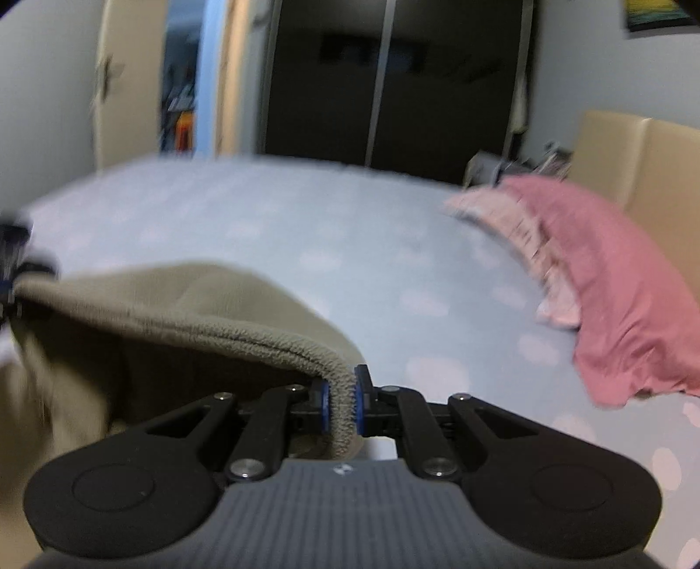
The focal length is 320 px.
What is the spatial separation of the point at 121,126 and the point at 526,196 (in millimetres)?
2309

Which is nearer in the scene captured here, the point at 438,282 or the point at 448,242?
the point at 438,282

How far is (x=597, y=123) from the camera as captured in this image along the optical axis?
2.856 ft

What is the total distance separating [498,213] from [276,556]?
898mm

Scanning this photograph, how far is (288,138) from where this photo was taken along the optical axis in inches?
80.78

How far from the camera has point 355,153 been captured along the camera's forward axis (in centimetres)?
204.2

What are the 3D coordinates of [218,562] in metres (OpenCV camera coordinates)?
(-0.018, 0.038, 0.032)

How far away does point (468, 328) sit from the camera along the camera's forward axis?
16.69 inches

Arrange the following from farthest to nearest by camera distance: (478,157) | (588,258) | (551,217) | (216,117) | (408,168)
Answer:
1. (216,117)
2. (408,168)
3. (478,157)
4. (551,217)
5. (588,258)

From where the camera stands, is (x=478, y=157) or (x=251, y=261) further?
(x=478, y=157)

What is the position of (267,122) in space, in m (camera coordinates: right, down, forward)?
(-0.530, -1.205, 2.008)

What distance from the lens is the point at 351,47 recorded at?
1.665m

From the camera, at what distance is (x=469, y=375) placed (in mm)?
345

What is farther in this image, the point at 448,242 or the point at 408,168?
the point at 408,168

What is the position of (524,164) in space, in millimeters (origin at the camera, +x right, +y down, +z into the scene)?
(977, -708, 1473)

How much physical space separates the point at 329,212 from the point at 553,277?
1.675ft

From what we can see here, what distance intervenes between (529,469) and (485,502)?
0.014 m

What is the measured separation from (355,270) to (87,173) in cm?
205.3

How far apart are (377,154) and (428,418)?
2183 mm

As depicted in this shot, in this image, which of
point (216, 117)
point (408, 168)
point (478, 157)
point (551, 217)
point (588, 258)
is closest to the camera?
point (588, 258)

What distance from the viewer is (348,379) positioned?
12.0 cm

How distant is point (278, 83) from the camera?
185.3 centimetres

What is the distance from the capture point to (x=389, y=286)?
490 mm
